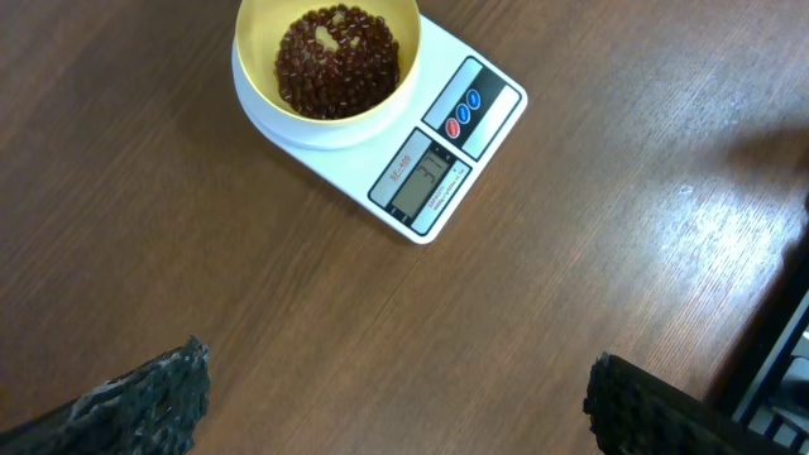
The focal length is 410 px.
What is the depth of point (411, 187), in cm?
31.7
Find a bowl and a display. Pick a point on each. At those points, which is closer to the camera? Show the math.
Bowl: at (355, 128), depth: about 27.7 cm
Display: at (431, 169), depth: about 31.9 cm
Comparison: 27.7 < 31.9
Closer: bowl
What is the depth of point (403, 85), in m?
0.259
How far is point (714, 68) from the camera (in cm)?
35.0
